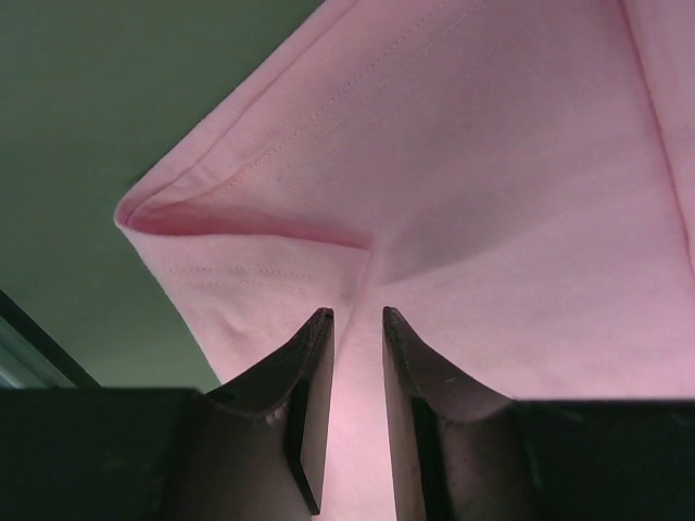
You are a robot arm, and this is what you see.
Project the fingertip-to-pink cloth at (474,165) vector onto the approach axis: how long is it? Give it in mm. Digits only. 32
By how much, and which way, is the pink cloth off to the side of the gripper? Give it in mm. 38 to the right
